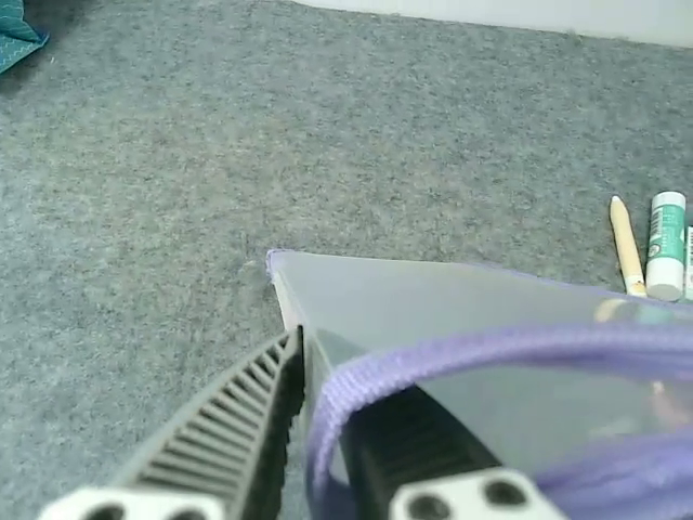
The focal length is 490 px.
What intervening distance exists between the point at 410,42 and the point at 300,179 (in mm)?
188

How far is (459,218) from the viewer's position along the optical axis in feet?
1.108

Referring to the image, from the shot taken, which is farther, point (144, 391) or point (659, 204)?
point (659, 204)

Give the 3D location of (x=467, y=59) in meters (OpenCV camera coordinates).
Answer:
(0.107, -0.177, 0.431)

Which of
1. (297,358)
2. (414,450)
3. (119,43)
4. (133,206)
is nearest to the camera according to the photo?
(414,450)

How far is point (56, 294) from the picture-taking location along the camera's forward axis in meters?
0.288

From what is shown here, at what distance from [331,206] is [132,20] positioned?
26.4 centimetres

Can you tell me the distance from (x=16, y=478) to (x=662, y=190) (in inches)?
17.39

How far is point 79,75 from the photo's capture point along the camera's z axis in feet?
1.271

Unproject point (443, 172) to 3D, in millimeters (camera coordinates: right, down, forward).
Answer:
(72, -64, 358)

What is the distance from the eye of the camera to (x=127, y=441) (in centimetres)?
24.9

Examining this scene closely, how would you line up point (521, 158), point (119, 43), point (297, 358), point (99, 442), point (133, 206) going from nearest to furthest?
point (297, 358), point (99, 442), point (133, 206), point (521, 158), point (119, 43)

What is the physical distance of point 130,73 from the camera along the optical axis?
392 mm

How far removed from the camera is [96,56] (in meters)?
0.401

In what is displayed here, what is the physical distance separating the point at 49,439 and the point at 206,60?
11.99 inches

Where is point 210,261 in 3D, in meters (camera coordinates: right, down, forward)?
(-0.084, 0.001, 0.307)

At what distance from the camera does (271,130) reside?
1.214 feet

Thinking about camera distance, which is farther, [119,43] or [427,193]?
[119,43]

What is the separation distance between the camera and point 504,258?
322mm

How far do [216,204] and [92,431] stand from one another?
0.505 ft

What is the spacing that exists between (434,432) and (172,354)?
8.45 inches

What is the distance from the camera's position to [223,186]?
1.108 feet

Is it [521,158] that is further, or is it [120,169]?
[521,158]
